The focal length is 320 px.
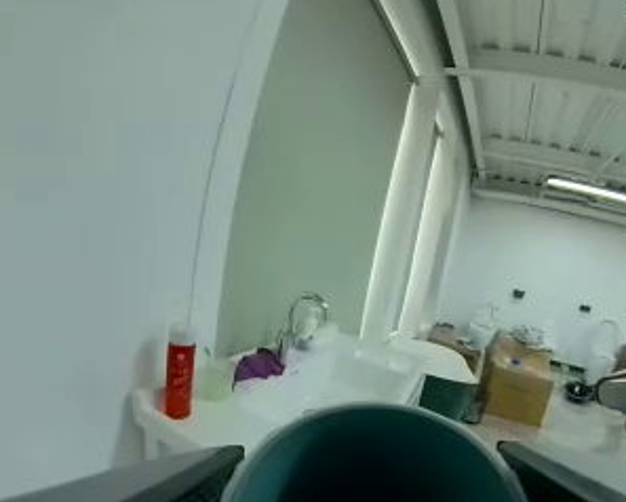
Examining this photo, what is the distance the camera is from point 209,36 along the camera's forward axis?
0.673 meters

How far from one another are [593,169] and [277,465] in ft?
14.909

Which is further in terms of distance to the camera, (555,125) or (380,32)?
(555,125)

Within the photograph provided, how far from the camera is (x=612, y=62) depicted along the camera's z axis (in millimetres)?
1556

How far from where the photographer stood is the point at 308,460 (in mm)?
90

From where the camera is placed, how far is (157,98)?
2.015 ft

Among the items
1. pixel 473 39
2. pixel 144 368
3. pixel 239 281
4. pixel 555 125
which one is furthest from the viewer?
pixel 555 125

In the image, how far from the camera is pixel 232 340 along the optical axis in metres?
1.140

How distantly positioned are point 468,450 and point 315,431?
0.153 ft

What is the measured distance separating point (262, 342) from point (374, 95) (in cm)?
147.9

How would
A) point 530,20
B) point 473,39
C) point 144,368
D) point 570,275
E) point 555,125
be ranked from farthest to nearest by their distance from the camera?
point 570,275, point 555,125, point 473,39, point 530,20, point 144,368

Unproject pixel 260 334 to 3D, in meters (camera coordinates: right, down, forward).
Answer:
(-0.219, 0.331, 1.273)

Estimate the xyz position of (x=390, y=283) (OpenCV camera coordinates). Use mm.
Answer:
(556, 232, 2237)

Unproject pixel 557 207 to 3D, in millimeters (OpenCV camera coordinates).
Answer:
(3576, -753, 3884)

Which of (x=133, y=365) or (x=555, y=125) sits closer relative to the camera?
(x=133, y=365)

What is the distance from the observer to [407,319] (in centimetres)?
313.7

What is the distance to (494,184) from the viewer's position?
14.303 ft

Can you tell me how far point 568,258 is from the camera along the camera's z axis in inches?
152.06

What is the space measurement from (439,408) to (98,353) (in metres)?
1.642

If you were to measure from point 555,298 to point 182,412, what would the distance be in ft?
16.799

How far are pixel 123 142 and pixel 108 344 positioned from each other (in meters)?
0.392

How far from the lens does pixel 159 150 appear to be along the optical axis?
0.648 m
